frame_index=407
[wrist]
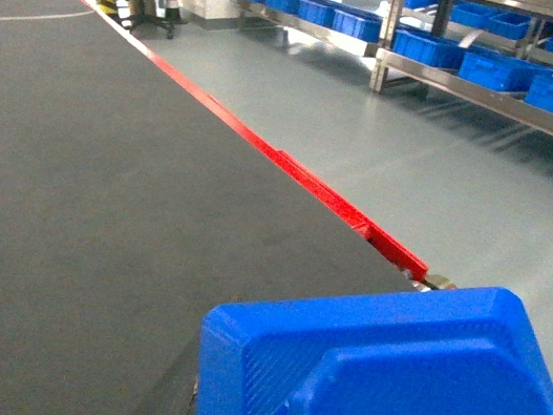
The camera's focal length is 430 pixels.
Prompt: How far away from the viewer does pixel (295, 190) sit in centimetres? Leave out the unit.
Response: 62.0

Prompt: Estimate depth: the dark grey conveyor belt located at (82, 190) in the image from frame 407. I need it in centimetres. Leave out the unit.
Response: 58.2

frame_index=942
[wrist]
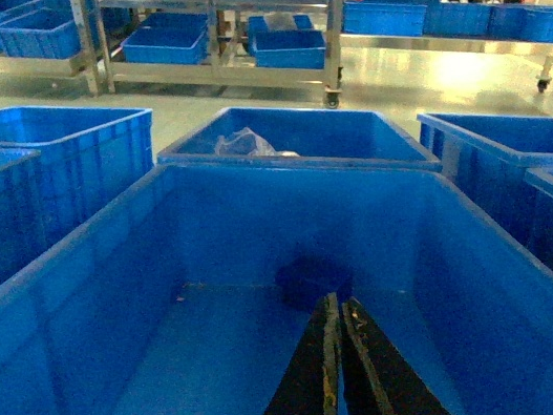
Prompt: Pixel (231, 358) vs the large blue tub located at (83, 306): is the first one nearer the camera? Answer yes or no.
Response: No

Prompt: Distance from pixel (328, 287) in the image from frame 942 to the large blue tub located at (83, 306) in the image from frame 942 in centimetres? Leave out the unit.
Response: 24.9

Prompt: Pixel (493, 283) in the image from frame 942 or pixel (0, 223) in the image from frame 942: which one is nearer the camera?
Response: pixel (493, 283) in the image from frame 942

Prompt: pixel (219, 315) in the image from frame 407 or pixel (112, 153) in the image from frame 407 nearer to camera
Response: pixel (219, 315) in the image from frame 407

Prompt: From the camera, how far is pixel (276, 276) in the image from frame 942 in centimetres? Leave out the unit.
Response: 50.2

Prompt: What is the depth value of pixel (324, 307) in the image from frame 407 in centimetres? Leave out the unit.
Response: 6.9

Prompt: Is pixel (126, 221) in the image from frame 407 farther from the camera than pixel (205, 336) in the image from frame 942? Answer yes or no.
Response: Yes

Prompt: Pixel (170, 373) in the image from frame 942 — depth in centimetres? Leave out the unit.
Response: 39.4

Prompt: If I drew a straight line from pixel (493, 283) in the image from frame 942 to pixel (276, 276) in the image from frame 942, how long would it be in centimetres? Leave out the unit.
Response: 25.7

